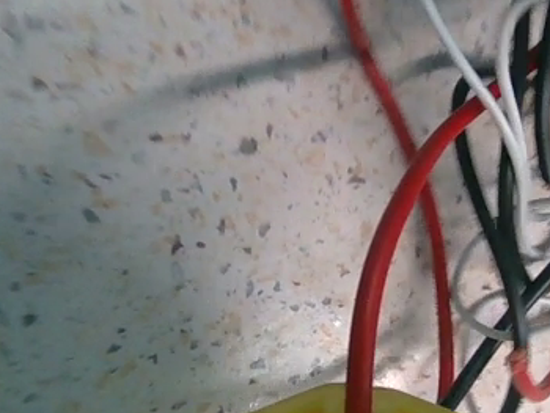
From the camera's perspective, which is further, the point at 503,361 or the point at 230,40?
the point at 503,361

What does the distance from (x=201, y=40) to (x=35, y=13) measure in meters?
0.027

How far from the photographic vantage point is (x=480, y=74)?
0.454 ft

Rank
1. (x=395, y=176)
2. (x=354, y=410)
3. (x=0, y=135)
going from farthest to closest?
(x=395, y=176)
(x=0, y=135)
(x=354, y=410)

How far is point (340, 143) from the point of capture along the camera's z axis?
4.93 inches

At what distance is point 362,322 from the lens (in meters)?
0.075

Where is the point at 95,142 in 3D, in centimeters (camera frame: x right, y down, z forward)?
(-3.0, -1.1, 10.7)

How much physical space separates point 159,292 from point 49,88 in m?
0.039

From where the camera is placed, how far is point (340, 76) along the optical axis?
12.5 centimetres

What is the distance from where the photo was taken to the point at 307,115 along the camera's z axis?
12.2 centimetres

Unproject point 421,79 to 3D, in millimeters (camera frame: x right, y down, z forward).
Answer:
(33, -28, 133)

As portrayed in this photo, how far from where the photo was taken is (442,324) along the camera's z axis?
131mm

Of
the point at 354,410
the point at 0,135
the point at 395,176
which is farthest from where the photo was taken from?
the point at 395,176

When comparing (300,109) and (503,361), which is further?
(503,361)

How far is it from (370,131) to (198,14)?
0.041m

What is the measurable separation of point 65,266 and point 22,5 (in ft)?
0.140

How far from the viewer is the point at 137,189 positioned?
11.0 centimetres

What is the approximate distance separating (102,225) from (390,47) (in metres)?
0.069

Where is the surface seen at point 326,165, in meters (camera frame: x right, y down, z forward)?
(0.011, -0.008, 0.124)

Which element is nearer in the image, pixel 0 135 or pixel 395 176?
pixel 0 135

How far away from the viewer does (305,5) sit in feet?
0.400

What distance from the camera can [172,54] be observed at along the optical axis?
0.367ft
